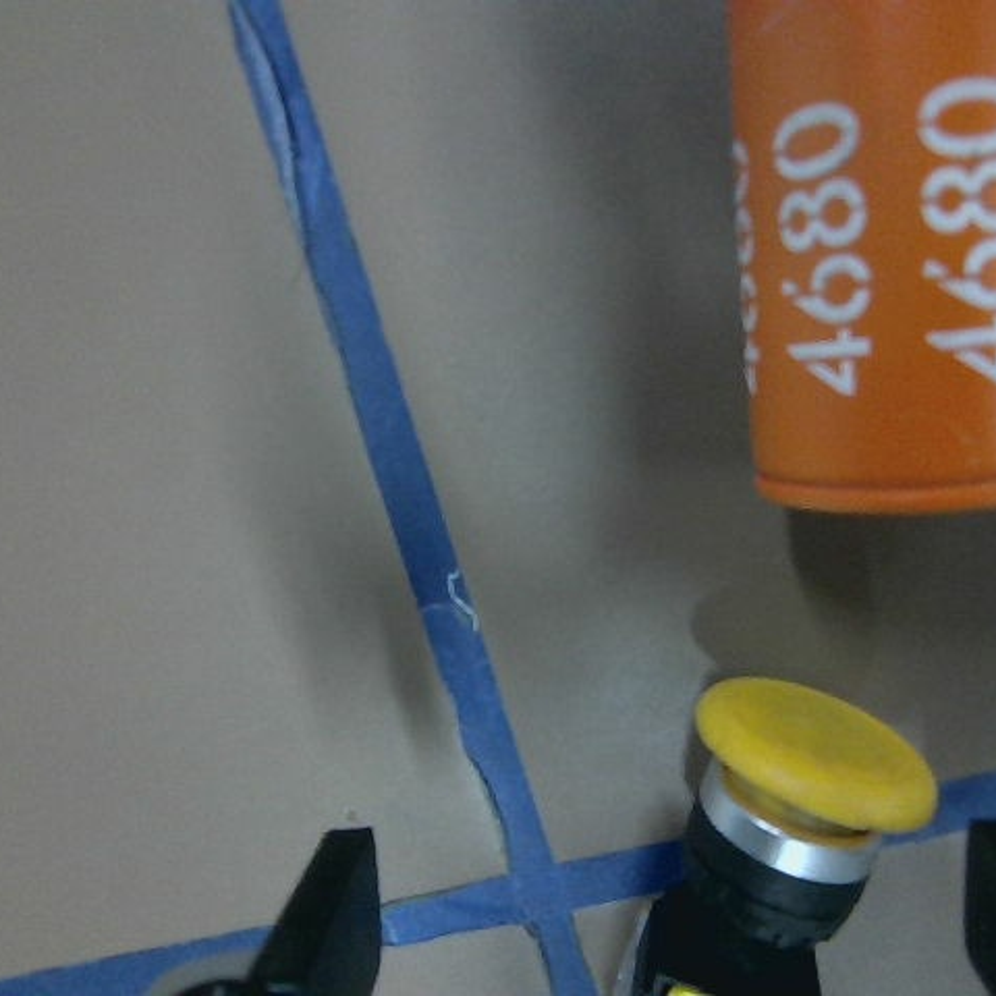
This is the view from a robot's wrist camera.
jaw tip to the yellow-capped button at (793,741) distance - 3.2 cm
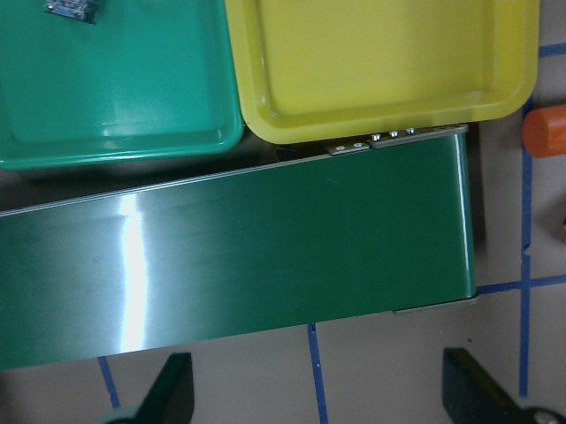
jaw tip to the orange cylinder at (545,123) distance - 34.0 cm
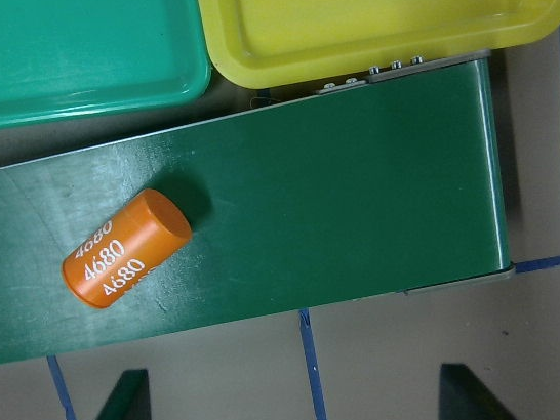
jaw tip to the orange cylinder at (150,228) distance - 17.3 cm
